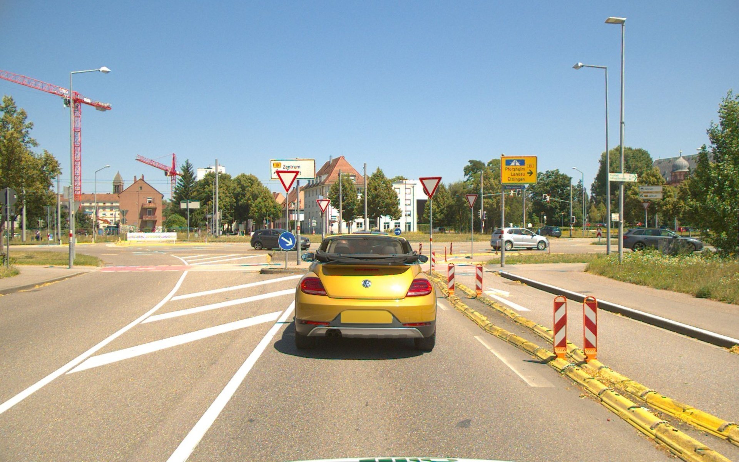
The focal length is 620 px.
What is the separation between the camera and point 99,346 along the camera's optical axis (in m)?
8.42

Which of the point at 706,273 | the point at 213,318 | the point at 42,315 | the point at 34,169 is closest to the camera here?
the point at 213,318

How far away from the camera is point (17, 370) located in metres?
7.04

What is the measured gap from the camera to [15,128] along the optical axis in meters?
35.5

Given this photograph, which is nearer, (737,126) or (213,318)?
(213,318)

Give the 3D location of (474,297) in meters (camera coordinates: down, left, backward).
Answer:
(1.55, -2.30, -14.42)

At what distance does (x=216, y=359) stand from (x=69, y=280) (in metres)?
16.4

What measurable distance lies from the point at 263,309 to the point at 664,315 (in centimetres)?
717

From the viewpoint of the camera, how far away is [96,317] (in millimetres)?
11403

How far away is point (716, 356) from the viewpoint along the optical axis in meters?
7.80

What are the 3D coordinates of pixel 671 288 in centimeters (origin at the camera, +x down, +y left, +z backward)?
(137, -697, -1462)

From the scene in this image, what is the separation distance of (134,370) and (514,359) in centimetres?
440

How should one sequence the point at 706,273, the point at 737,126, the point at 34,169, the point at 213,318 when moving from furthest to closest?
the point at 34,169 → the point at 737,126 → the point at 706,273 → the point at 213,318

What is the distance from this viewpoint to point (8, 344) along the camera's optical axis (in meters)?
8.74

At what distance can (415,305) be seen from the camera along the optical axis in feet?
23.7

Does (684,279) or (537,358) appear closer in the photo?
(537,358)

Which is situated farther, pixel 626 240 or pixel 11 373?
pixel 626 240

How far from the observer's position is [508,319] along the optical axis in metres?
10.8

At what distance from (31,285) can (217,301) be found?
8.39m

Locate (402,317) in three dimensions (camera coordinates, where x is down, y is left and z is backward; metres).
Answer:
(0.98, -0.31, -7.13)

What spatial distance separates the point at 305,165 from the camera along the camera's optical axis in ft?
83.5

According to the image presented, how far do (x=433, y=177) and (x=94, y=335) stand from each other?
46.0 feet

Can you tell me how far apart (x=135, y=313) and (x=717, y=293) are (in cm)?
1162
